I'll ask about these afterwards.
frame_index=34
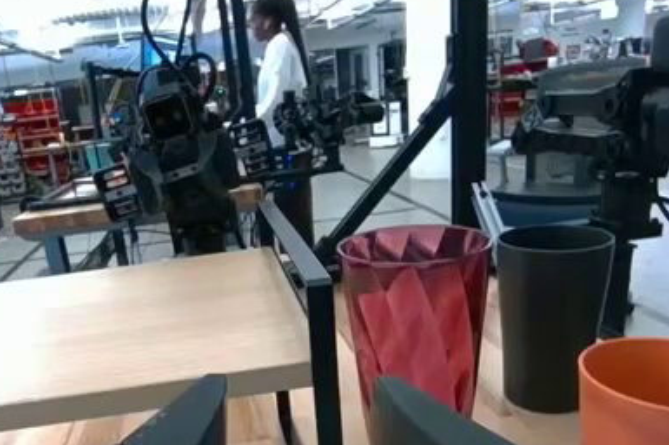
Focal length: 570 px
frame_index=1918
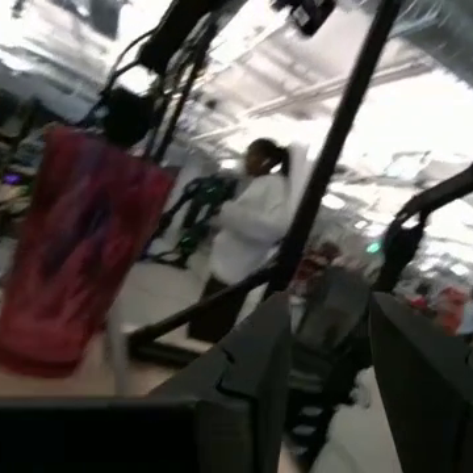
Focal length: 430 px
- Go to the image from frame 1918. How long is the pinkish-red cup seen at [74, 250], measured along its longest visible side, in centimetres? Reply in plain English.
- Somewhere around 15.7 cm.
